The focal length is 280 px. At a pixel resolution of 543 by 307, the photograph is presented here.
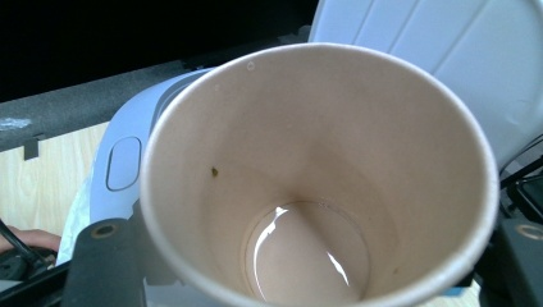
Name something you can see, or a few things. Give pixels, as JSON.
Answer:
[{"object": "cup", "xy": [320, 159]}]

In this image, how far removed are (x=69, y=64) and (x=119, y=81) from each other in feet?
0.926

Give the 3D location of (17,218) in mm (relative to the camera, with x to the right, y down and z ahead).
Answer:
(-377, 97, 411)

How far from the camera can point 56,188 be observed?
0.443 meters

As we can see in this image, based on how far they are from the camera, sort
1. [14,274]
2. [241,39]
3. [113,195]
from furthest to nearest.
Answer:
[241,39] > [14,274] > [113,195]

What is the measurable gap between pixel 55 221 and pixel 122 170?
0.341m

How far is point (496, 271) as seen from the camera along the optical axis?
63mm

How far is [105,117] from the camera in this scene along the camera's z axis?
1369 mm

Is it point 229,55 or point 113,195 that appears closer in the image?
point 113,195

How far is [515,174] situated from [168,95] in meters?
1.035

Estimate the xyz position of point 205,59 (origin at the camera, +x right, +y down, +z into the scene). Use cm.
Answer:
(-36.5, -52.2, 154.7)

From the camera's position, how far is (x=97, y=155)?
0.608 ft

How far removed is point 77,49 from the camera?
1212 mm

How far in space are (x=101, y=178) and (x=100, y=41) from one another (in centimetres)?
134.2

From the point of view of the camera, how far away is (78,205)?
0.654ft

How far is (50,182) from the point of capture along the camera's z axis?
448mm

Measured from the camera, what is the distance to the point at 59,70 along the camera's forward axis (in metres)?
1.256

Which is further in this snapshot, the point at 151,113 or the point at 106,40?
the point at 106,40
